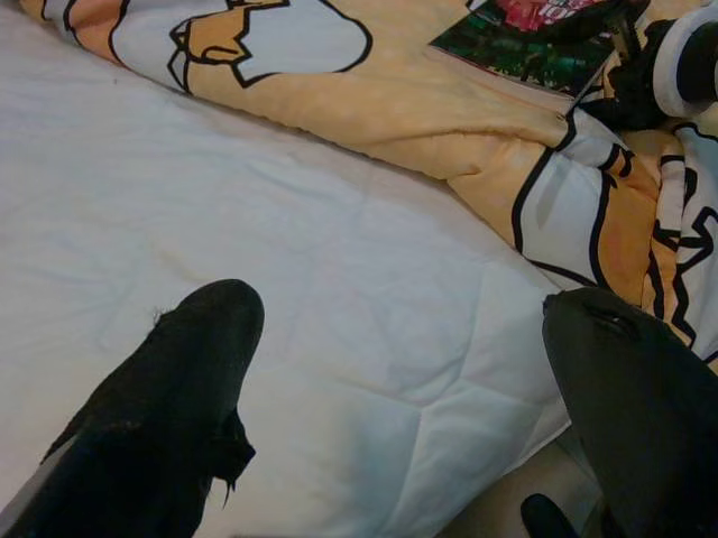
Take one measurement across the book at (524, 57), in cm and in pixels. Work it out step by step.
Physical span ≈ 15.1 cm
Endpoints: (431, 57), (609, 57)
Span in the image = 609 − 431 = 178 px
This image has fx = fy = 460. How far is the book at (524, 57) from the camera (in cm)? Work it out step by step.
Distance = focal length × physical span / span in the image = 460 × 15.1 / 178 = 39.0 cm
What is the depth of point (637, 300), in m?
0.303
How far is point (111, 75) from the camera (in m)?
0.431
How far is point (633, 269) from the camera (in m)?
0.300
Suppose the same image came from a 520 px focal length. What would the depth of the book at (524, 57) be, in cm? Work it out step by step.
Distance = focal length × physical span / span in the image = 520 × 15.1 / 178 = 44.1 cm
